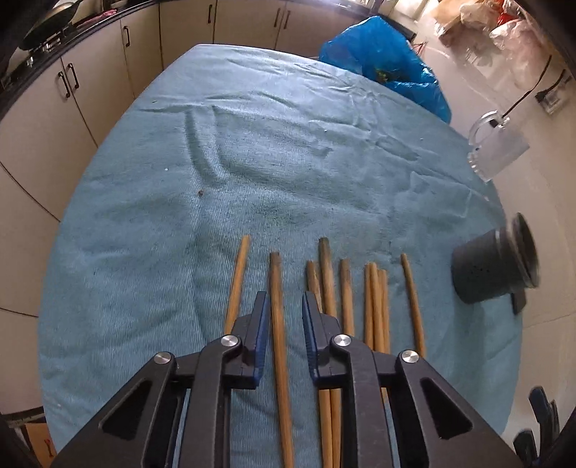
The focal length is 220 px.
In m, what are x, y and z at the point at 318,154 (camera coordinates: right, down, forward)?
(0.033, -0.087, 0.209)

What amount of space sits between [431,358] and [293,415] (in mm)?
142

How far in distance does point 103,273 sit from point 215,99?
21.4 cm

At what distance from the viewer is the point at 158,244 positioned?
0.142m

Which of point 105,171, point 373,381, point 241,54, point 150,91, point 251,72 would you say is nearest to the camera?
point 373,381

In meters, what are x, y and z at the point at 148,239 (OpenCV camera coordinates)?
(-0.101, -0.001, 0.141)

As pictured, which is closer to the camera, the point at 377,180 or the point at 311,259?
the point at 311,259

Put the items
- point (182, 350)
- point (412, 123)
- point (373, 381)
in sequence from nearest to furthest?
point (373, 381) → point (182, 350) → point (412, 123)

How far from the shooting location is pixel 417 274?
187 millimetres

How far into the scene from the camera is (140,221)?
144mm

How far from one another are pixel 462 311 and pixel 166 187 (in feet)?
1.087

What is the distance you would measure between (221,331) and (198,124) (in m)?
0.191

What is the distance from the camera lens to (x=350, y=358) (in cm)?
6.7

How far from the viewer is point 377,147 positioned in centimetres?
23.9

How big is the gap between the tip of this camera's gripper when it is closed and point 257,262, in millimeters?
38

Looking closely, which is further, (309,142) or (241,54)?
(241,54)

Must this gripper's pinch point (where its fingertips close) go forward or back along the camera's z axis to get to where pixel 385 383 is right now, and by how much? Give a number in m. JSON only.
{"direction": "back", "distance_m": 0.066}

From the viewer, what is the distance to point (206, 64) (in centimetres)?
23.8

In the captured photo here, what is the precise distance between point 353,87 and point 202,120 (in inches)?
10.18

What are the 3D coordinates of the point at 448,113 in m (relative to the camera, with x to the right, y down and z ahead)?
(0.513, -0.402, 0.469)

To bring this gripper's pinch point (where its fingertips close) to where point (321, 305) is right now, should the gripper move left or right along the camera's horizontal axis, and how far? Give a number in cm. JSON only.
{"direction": "right", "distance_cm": 2.5}

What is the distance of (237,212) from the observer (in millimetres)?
166

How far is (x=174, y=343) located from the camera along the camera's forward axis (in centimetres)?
12.2

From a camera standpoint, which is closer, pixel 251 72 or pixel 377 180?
pixel 377 180

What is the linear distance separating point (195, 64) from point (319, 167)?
10.27 inches

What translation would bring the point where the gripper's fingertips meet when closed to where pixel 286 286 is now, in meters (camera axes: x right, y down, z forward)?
(0.001, -0.002, 0.024)

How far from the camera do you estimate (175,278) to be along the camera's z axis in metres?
0.138
